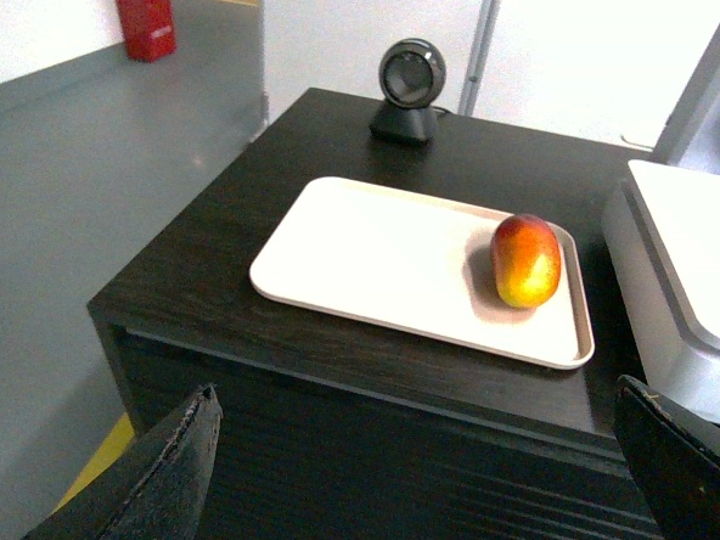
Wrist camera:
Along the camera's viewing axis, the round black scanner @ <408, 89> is 682 mm out.
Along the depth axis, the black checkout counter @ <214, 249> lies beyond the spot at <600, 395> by 101 mm.
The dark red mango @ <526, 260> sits 424 mm from the camera.
